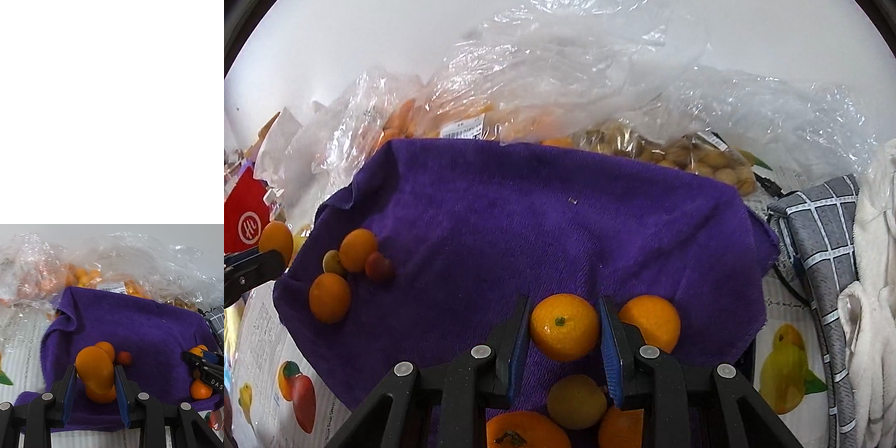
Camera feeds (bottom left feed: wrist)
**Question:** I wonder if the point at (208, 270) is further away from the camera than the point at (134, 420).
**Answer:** Yes.

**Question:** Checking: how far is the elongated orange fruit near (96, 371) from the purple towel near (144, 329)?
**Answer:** 17.8 cm.

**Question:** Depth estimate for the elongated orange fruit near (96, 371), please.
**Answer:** 10.7 cm.

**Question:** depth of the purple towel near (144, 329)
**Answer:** 26.5 cm.

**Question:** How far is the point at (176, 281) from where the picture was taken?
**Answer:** 30.1 cm.

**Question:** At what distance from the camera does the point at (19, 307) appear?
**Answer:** 21.4 cm.

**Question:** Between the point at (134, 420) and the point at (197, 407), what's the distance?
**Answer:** 16.5 cm.

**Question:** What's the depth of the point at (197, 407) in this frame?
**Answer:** 16.5 cm.

